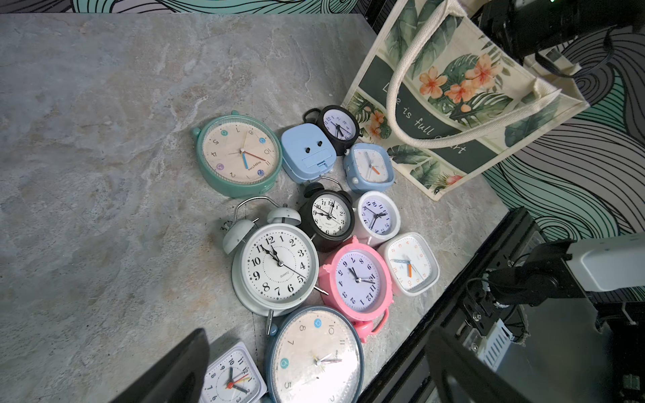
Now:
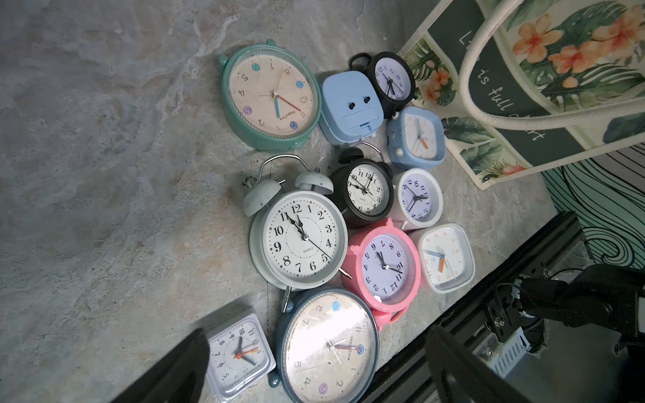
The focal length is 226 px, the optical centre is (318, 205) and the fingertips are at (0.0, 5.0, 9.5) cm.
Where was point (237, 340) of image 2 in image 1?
[227, 371]
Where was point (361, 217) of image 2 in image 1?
[329, 239]
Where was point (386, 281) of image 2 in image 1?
[361, 293]
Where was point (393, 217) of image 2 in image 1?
[358, 235]
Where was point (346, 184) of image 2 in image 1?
[311, 213]
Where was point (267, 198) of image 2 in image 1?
[242, 235]
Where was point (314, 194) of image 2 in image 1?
[284, 225]
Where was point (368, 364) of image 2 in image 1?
[357, 375]
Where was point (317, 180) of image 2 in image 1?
[284, 213]
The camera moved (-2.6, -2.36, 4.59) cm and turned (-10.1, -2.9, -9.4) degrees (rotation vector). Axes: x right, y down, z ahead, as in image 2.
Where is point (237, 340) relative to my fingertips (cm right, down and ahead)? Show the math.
Match in image 1: (227, 371)
Lens distortion: small
Without the rotation = (227, 371) rotated by (10.1, 2.9, 9.4) degrees = (228, 300)
Parallax in y = 300 - 340 = -40 px
Pixels from centre = 300 - 205 = 95 px
Depth = (focal length * move down - pixels from centre * move ahead) / parallax = (226 * (-2.36) - 95 * 4.59) / (-40) = (-533.36 - 436.05) / (-40) = -969.41 / (-40) = 24.2 cm
Right of the camera ≈ -8.7 cm
Down from the camera ≈ 13.5 cm
From the fingertips = (right, down, depth) - fingertips = (-8.7, 13.5, 24.2) - (0.0, 5.0, 9.5) = (-8.7, 8.5, 14.7) cm
If I closed now, would that point be between the fingertips? no
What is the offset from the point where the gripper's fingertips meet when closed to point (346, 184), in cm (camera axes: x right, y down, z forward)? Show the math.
Match in image 1: (311, 213)
Lens distortion: small
Without the rotation = (311, 213) rotated by (10.1, 2.9, 9.4) degrees = (324, 173)
Parallax in x = 324 - 346 = -22 px
Pixels from centre = 324 - 318 = 6 px
Depth = (focal length * move right - pixels from centre * move ahead) / parallax = (226 * (-2.6) - 6 * 4.59) / (-22) = (-587.6 - 27.54) / (-22) = -615.14 / (-22) = 28.0 cm
Right of the camera ≈ 3.5 cm
Down from the camera ≈ -2.4 cm
From the fingertips = (right, down, depth) - fingertips = (3.5, -2.4, 28.0) - (0.0, 5.0, 9.5) = (3.5, -7.4, 18.5) cm
If I closed now, would that point be between the fingertips? no
